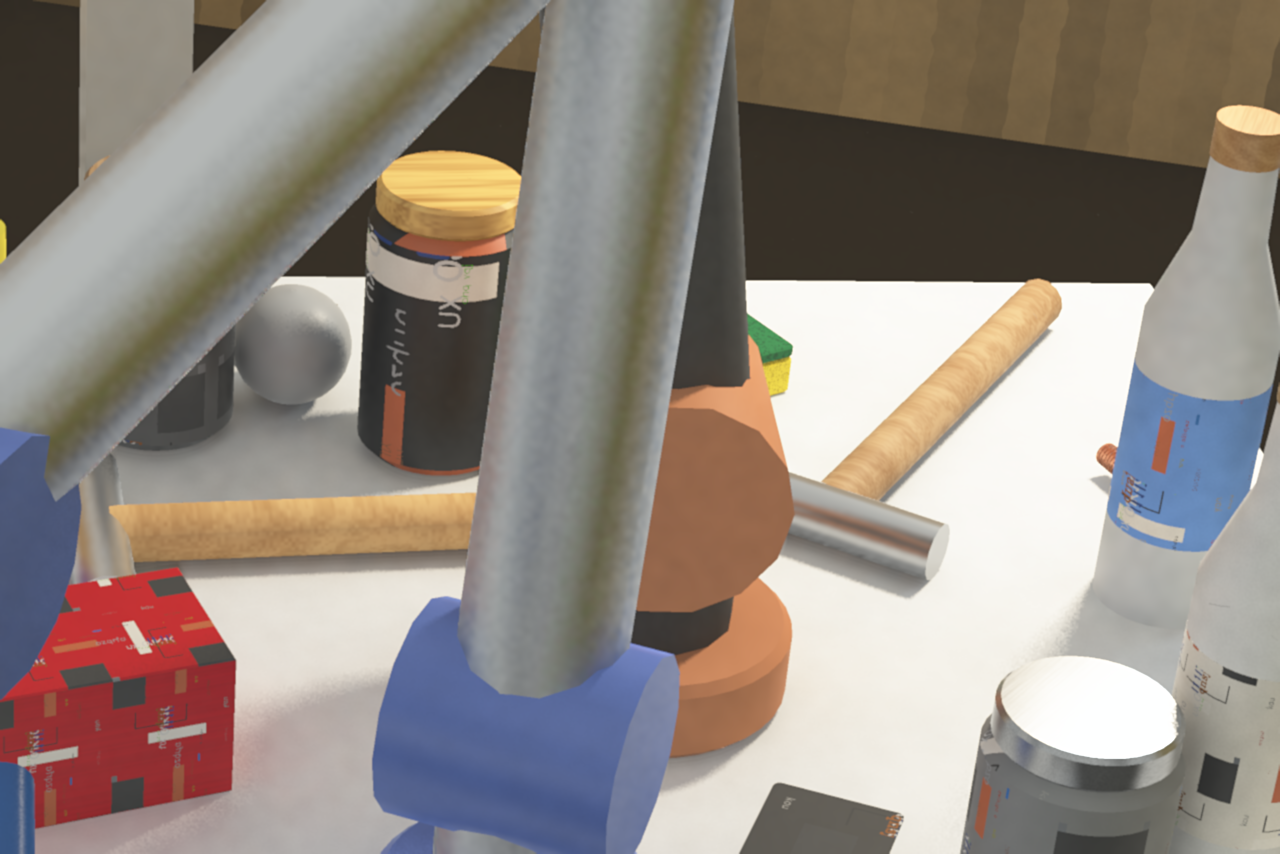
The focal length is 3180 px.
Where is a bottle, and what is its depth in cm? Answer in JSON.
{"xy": [1197, 385], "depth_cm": 134.3}
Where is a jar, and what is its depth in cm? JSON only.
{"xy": [434, 308], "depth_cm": 141.2}
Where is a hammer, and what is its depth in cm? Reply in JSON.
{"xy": [907, 437], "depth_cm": 148.5}
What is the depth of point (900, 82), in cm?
373.2
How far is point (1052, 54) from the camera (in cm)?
368.8
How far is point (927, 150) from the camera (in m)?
3.695
